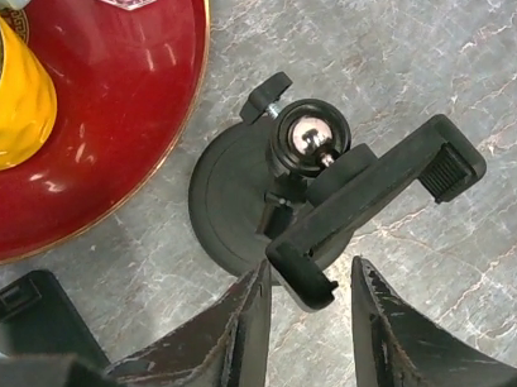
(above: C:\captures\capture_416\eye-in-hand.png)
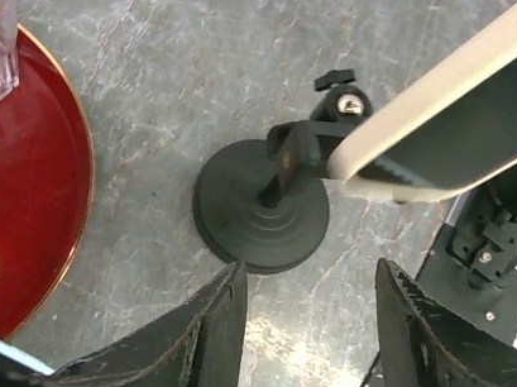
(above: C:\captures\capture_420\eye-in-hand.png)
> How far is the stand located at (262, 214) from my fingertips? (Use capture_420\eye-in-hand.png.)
10 in
